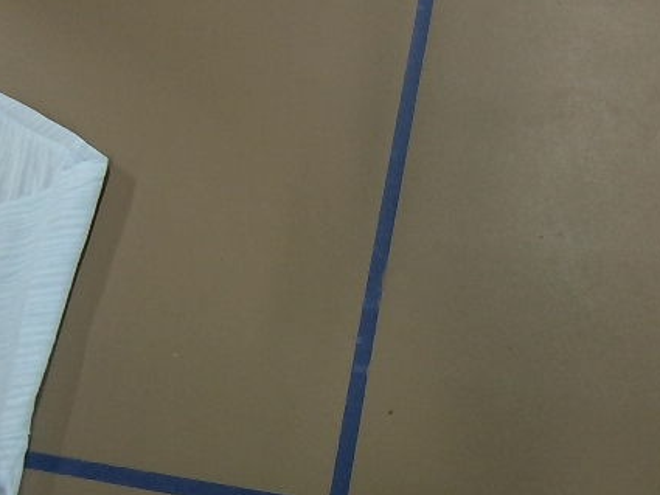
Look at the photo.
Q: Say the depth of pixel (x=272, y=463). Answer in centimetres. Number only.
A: 38.9
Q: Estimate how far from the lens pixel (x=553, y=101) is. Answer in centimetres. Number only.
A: 43.0
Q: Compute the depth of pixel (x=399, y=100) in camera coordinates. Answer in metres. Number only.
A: 0.451
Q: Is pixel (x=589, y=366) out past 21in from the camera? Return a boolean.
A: False
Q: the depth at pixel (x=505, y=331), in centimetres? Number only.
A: 38.8
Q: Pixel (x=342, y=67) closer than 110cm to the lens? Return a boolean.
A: True
